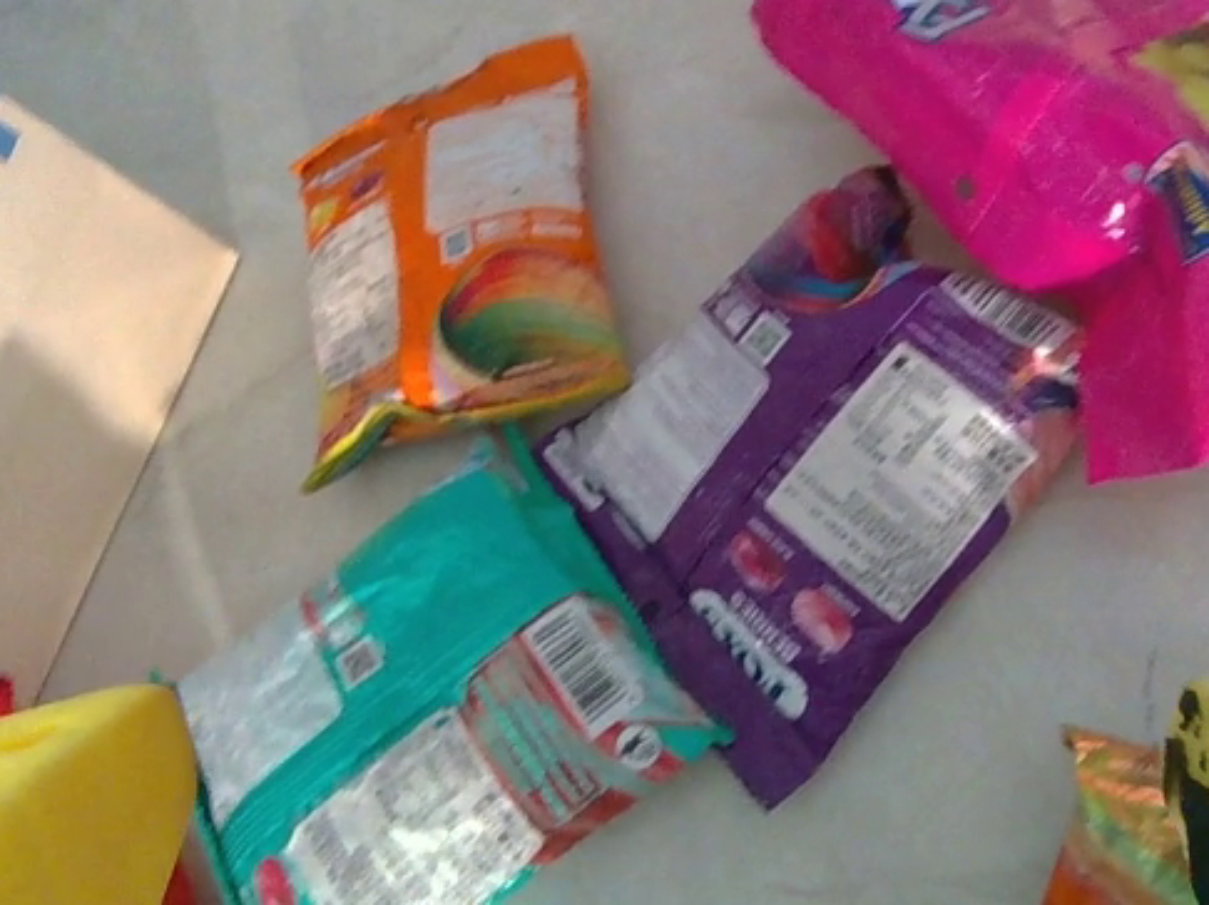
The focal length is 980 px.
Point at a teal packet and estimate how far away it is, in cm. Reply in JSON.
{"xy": [411, 724], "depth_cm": 27.4}
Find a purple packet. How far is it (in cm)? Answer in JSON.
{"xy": [834, 476], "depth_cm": 26.7}
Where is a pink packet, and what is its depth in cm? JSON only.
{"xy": [1070, 41], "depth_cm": 25.7}
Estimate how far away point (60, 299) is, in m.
0.361
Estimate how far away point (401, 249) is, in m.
0.351
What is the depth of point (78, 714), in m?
0.083
